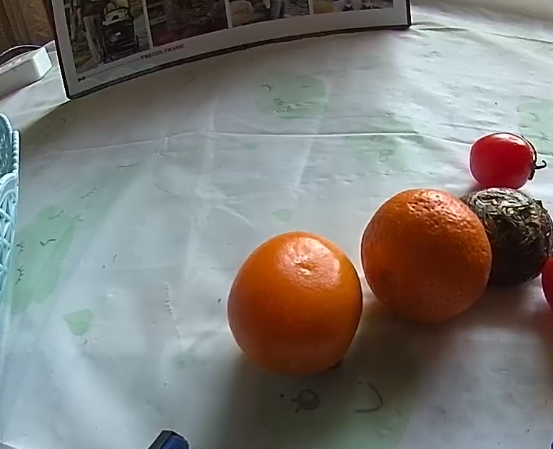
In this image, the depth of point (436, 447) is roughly ten centimetres.
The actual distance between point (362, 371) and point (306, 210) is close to eight centimetres.
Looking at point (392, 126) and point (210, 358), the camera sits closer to point (210, 358).
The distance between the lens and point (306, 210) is eighteen centimetres.
